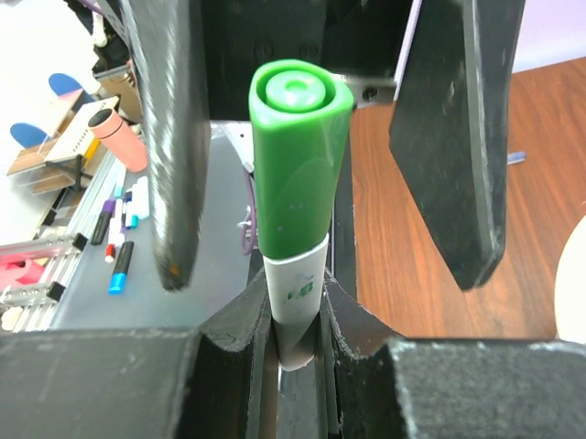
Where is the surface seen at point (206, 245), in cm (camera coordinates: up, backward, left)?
(-3.5, -61.3, 16.0)

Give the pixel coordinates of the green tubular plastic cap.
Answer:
(295,165)

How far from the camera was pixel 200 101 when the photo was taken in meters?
0.090

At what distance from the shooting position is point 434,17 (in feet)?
0.290

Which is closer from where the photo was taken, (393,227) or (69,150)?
(393,227)

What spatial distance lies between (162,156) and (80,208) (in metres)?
0.877

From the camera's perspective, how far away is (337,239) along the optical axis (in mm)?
545

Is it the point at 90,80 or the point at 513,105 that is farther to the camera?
the point at 90,80

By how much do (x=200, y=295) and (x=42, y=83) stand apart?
2468mm

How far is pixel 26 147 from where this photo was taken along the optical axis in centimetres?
204.7

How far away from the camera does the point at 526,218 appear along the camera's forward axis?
468 millimetres

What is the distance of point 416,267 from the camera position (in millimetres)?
478

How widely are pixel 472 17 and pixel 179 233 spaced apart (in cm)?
7.6

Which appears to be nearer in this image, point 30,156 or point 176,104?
point 176,104

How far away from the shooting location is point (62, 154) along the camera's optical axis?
5.999 ft

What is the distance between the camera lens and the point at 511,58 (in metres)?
0.077

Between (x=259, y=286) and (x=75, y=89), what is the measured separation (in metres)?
2.822

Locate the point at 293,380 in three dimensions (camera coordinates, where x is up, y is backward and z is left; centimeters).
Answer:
(-19.0, -43.9, 0.8)
